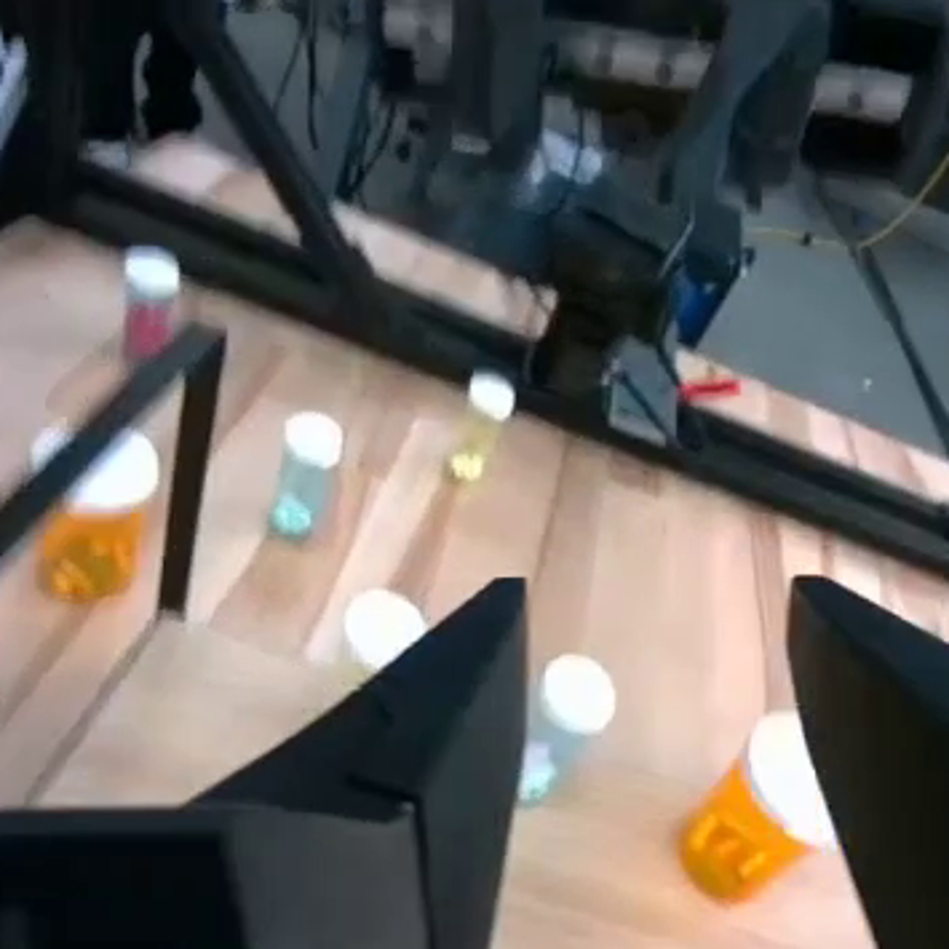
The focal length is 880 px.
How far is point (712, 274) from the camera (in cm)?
187.8
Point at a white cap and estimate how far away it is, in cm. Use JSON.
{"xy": [776, 757], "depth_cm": 30.4}
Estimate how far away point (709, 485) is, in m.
0.624
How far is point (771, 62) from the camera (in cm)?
24.4
